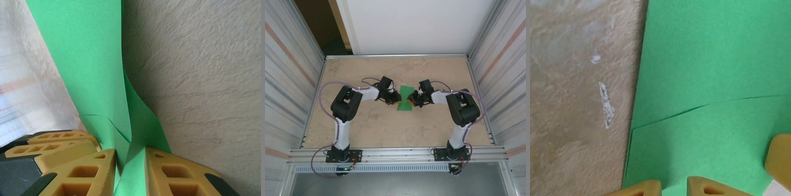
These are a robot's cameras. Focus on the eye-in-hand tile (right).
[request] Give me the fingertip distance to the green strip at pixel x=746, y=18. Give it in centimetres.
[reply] 6.2
